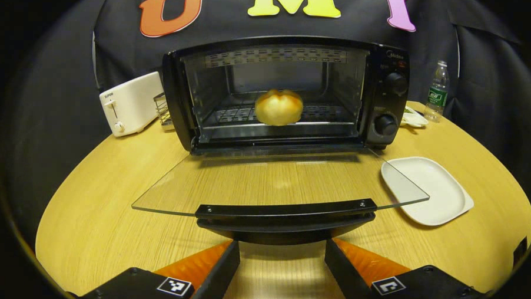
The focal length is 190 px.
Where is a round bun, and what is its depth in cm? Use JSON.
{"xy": [278, 104], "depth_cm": 23.1}
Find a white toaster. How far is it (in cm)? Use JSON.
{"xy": [136, 95], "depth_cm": 33.5}
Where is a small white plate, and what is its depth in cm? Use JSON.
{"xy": [430, 216], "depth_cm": 17.6}
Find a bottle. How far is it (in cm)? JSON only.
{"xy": [437, 102], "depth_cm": 37.5}
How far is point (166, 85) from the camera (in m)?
0.199
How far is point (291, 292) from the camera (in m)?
0.129
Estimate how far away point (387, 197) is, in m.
0.211
